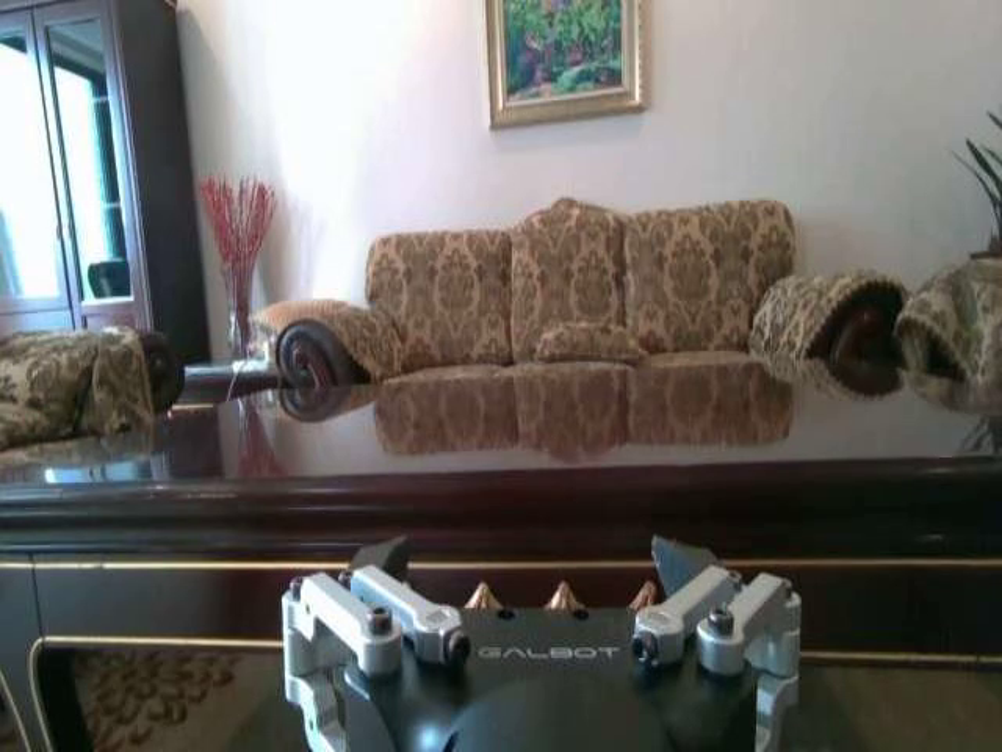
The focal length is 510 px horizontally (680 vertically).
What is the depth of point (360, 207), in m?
2.87
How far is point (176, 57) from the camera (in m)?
2.88
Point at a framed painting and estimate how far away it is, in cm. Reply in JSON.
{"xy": [565, 58], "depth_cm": 262.7}
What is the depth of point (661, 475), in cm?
64.1
